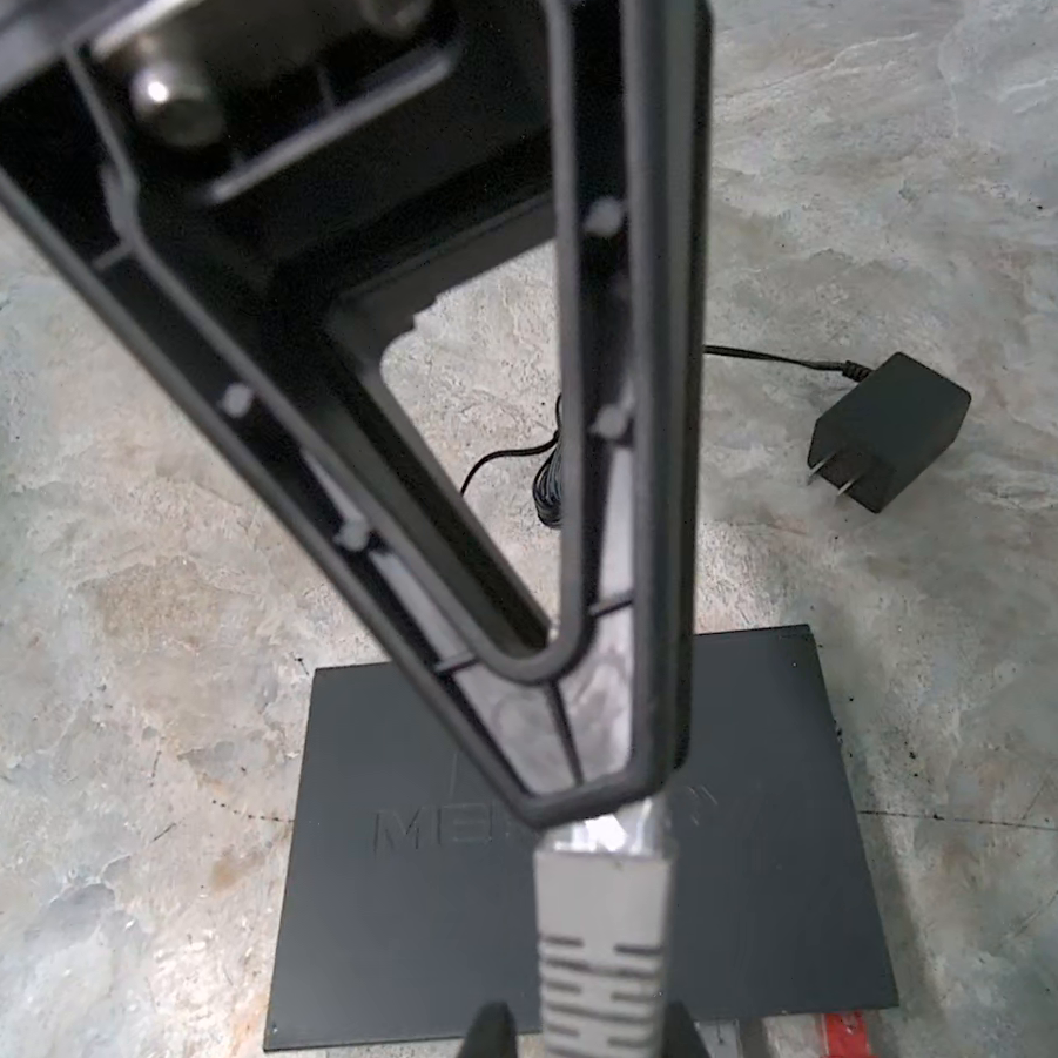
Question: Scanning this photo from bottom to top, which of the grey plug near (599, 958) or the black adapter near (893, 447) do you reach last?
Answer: the black adapter

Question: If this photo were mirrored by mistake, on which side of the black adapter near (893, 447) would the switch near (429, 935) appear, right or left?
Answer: right

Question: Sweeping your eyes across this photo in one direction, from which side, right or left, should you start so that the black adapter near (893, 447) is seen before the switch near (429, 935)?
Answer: right

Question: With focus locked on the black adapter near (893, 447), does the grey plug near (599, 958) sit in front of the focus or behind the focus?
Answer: in front of the focus

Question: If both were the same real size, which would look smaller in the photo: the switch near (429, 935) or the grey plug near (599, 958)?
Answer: the switch

